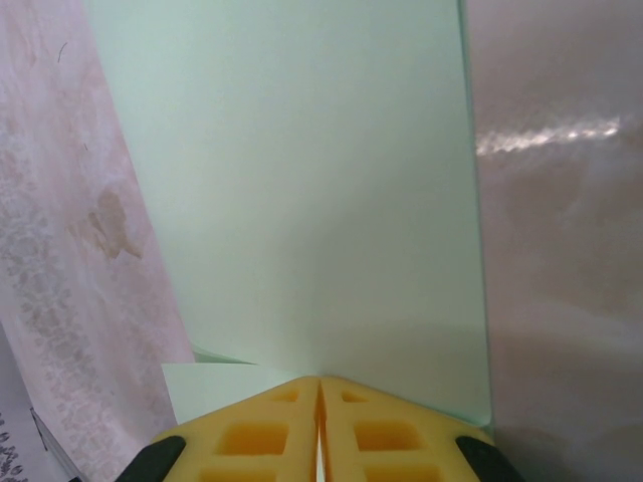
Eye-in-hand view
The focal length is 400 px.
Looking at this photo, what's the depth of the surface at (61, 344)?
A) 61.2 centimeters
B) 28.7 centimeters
B
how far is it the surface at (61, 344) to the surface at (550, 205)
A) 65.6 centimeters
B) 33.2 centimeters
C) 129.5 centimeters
B
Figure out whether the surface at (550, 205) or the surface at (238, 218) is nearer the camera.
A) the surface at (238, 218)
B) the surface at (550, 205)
B
